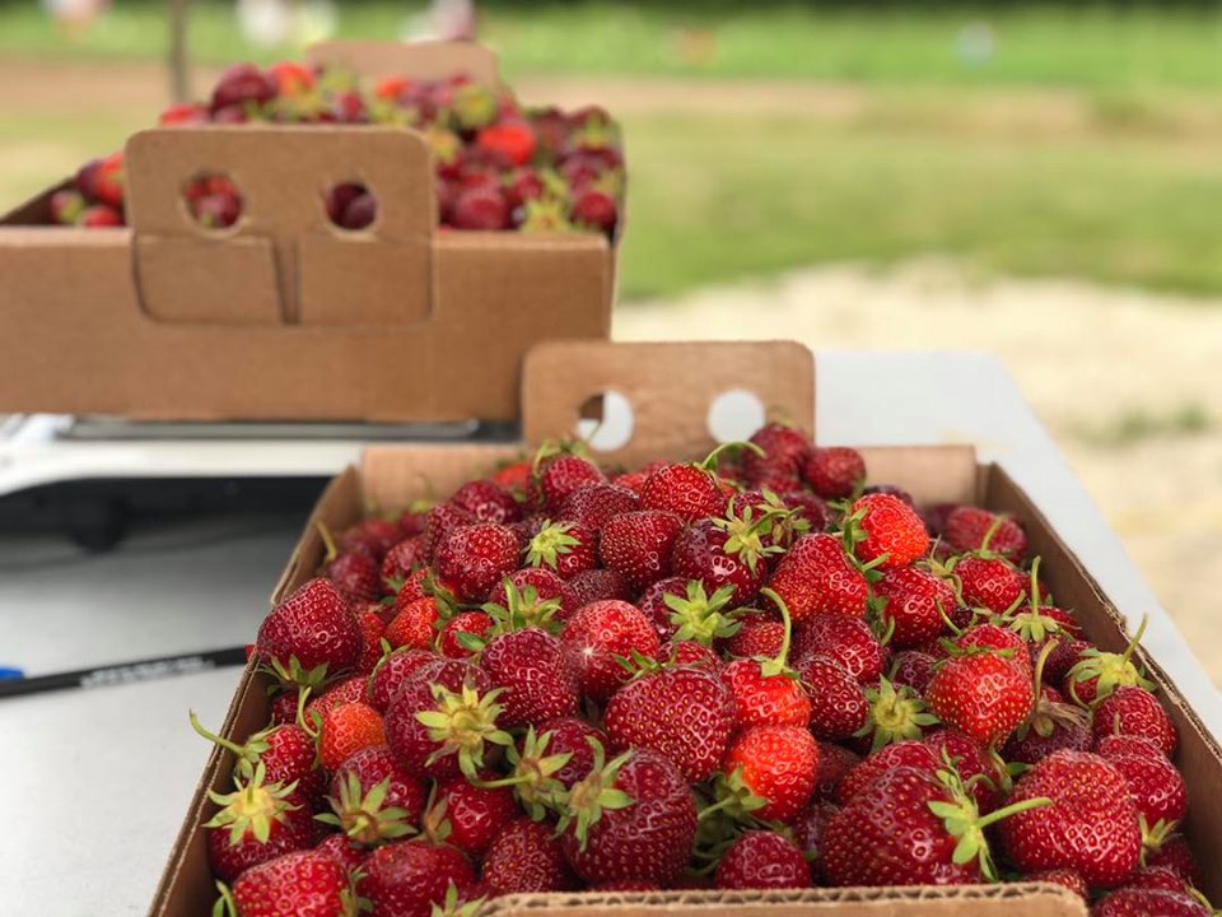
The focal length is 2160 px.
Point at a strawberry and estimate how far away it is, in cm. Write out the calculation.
Position in the image: (913, 833)
Edge pixels: (824, 846), (1048, 800)
Size in pixels = √((1048 − 824)² + (846 − 800)²) = 229 px
Actual size ≈ 5.2 cm
Distance = focal length × actual size ÷ size in pixels = 2160 × 5.2 ÷ 229 = 49.0 cm
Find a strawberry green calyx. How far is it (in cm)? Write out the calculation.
Position in the image: (974, 822)
Edge pixels: (937, 773), (997, 880)
Size in pixels = √((997 − 937)² + (880 − 773)²) = 123 px
Actual size ≈ 2.8 cm
Distance = focal length × actual size ÷ size in pixels = 2160 × 2.8 ÷ 123 = 49.2 cm
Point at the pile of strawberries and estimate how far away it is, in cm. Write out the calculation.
Position in the image: (452, 124)
Edge pixels: (85, 164), (620, 159)
Size in pixels = √((620 − 85)² + (164 − 159)²) = 535 px
Actual size ≈ 23.4 cm
Distance = focal length × actual size ÷ size in pixels = 2160 × 23.4 ÷ 535 = 94.5 cm
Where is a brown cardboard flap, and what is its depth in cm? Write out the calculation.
Position in the image: (281, 222)
Edge pixels: (129, 214), (432, 227)
Size in pixels = √((432 − 129)² + (227 − 214)²) = 303 px
Actual size ≈ 10.4 cm
Distance = focal length × actual size ÷ size in pixels = 2160 × 10.4 ÷ 303 = 74.1 cm
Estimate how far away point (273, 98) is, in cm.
96.6
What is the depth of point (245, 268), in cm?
74.2
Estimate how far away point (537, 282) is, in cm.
74.4
